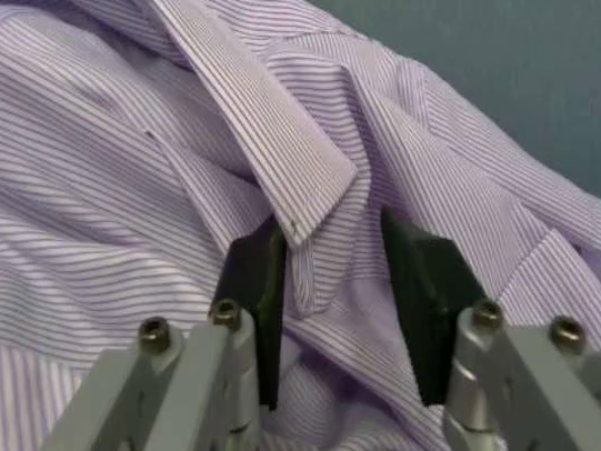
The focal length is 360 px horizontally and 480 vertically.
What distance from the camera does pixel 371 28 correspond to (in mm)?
368

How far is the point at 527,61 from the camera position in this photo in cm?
33.4

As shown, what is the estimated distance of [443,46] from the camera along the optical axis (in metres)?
0.353

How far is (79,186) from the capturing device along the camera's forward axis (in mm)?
147

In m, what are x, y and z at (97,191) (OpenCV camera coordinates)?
(-0.084, -0.010, 0.148)

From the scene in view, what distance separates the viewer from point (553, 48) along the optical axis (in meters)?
0.322

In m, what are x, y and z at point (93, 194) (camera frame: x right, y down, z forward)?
(-0.085, -0.009, 0.148)

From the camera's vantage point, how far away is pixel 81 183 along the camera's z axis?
0.484ft

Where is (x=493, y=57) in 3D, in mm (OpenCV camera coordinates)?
(183, -119, 342)

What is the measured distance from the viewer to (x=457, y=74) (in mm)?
360

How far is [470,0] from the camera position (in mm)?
328

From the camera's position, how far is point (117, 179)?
0.148 metres
